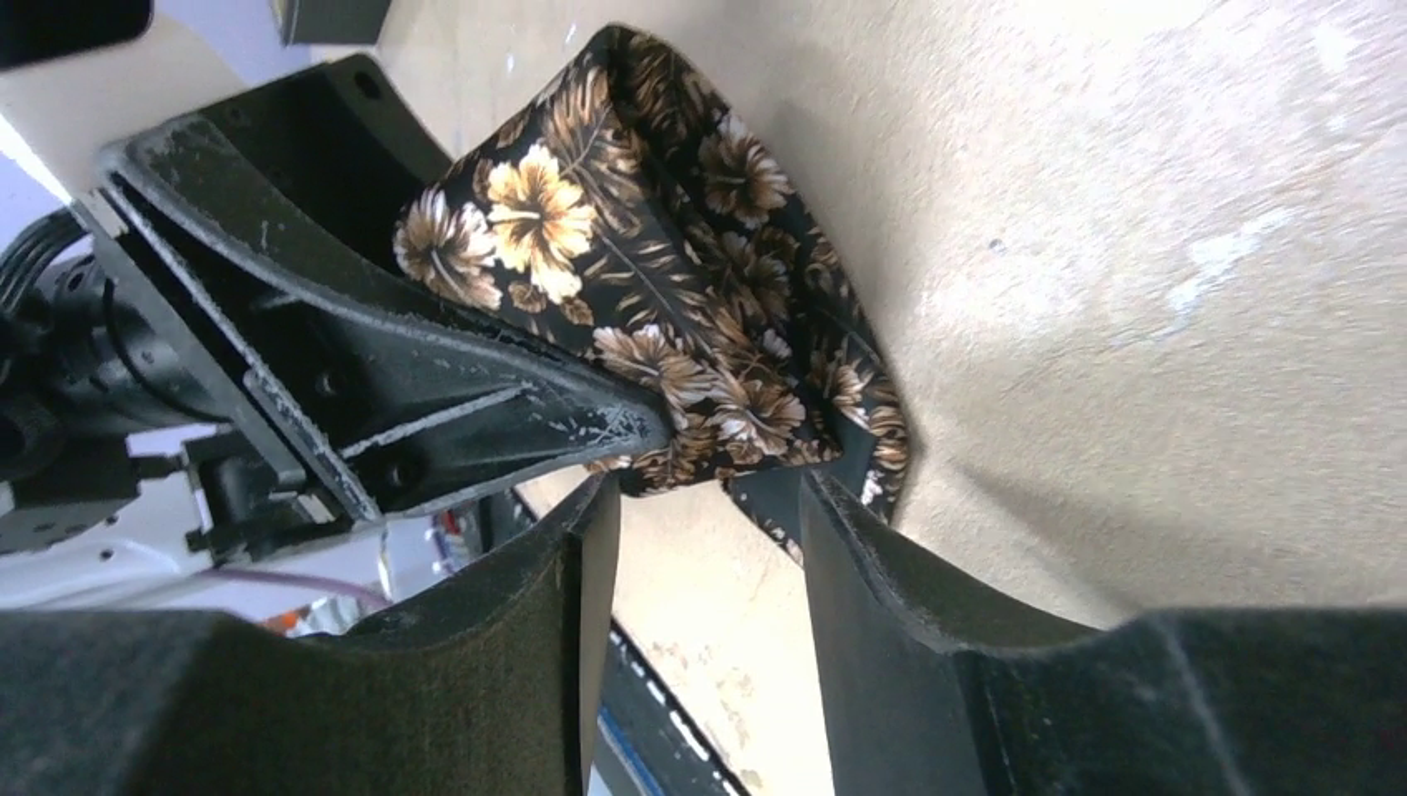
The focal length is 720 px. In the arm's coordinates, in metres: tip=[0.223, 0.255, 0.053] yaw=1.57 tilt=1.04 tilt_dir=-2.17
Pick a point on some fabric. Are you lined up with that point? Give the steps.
Fabric: pixel (618, 228)
Going straight down, the gripper lands at: (811, 449)
Gap right in the image ≈ -0.019 m
Gap up in the image ≈ 0.051 m
Image right, in the arm's axes = (cos(yaw), sin(yaw)) = (cos(1.57), sin(1.57)) = (0.001, 1.000)
Image up, in the arm's axes = (-sin(yaw), cos(yaw)) = (-1.000, 0.001)
Move = gap right * image right + gap up * image up = -0.019 * (0.001, 1.000) + 0.051 * (-1.000, 0.001) = (-0.051, -0.019) m
Target = tip + move = (0.223, 0.255) + (-0.051, -0.019) = (0.172, 0.236) m
Distance to move = sqrt((-0.051)^2 + (-0.019)^2) = 0.054 m
Lined up (within 0.02 m)? 0.054 >= 0.02, so no
